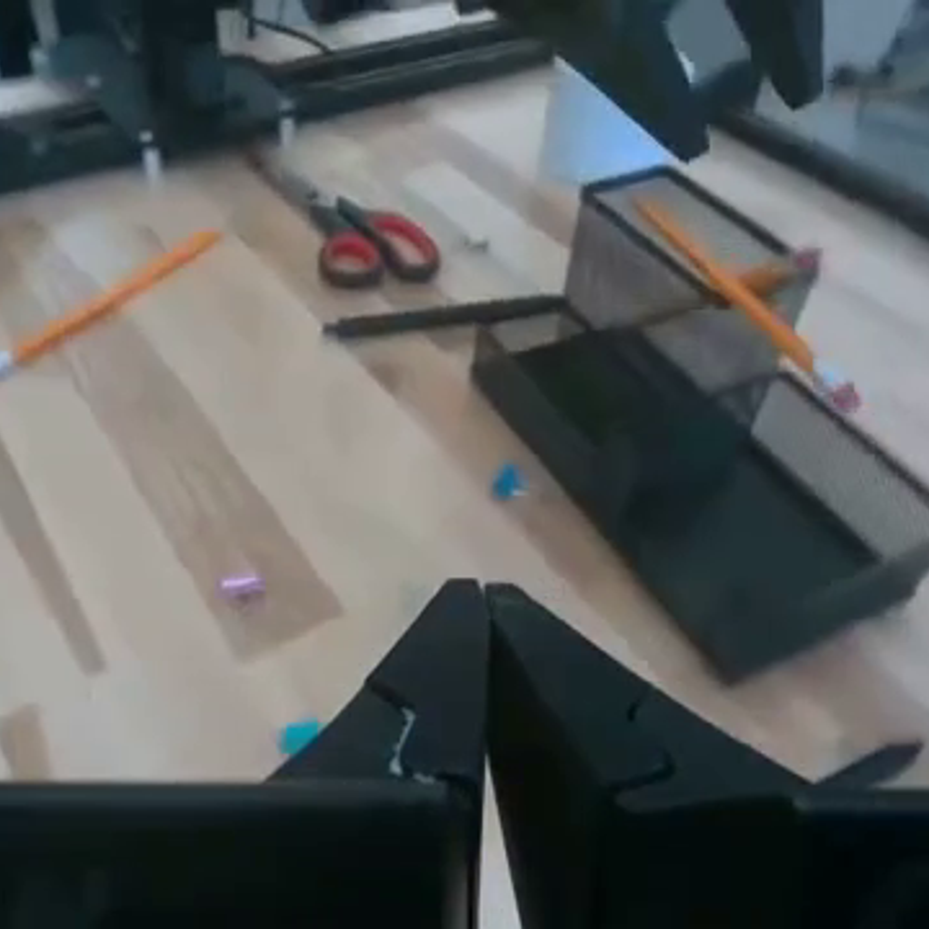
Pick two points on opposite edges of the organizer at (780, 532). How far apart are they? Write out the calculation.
Real size ≈ 21.4 cm
Edge pixels: (574, 246), (879, 613)
Apparent size = √((879 − 574)² + (613 − 246)²) = 477 px
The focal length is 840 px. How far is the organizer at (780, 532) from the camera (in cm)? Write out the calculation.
Depth = focal length × real size / apparent size = 840 × 21.4 / 477 = 37.7 cm
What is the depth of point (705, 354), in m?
0.36
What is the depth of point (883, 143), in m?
2.55
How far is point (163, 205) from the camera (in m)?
0.56
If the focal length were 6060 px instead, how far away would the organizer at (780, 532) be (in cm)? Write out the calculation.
Depth = focal length × real size / apparent size = 6060 × 21.4 / 477 = 271.9 cm
